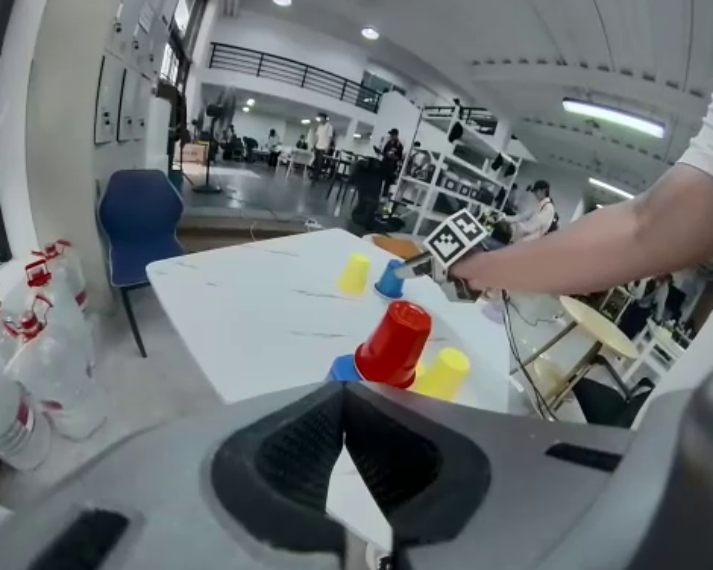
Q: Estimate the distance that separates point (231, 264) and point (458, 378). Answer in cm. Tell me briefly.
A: A string stretched from point (231, 264) to point (458, 378) would measure 50.4 centimeters.
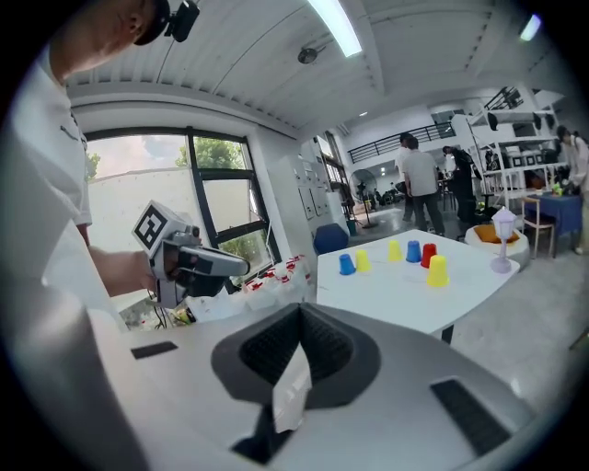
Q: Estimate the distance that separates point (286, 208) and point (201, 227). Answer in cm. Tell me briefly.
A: A string stretched from point (286, 208) to point (201, 227) would measure 112.6 centimeters.
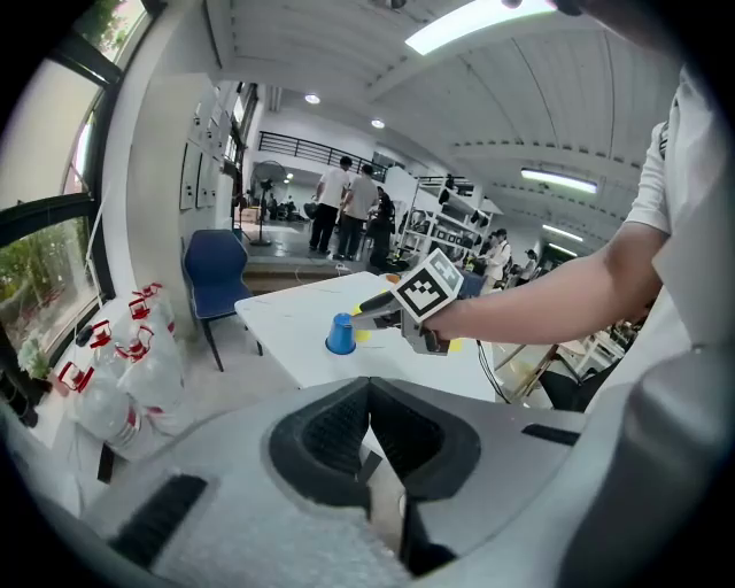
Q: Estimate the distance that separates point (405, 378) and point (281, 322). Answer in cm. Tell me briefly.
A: A string stretched from point (405, 378) to point (281, 322) would measure 33.8 centimeters.
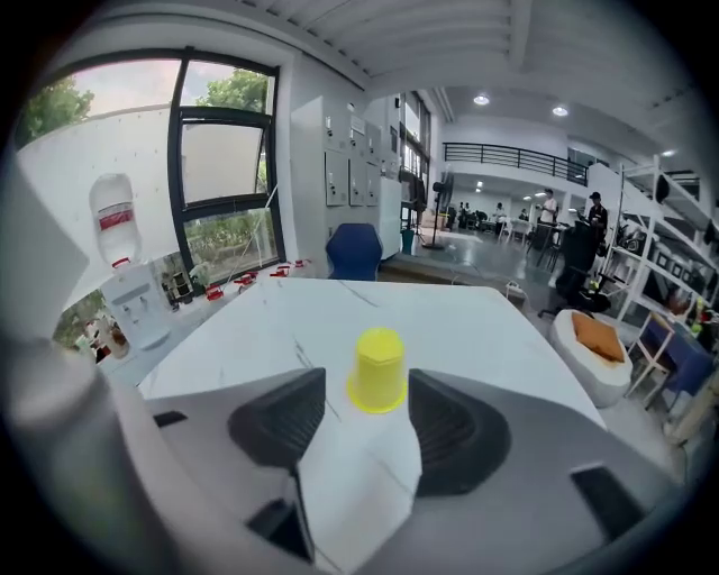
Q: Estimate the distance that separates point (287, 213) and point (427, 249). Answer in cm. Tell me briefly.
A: A string stretched from point (287, 213) to point (427, 249) would measure 230.4 centimeters.
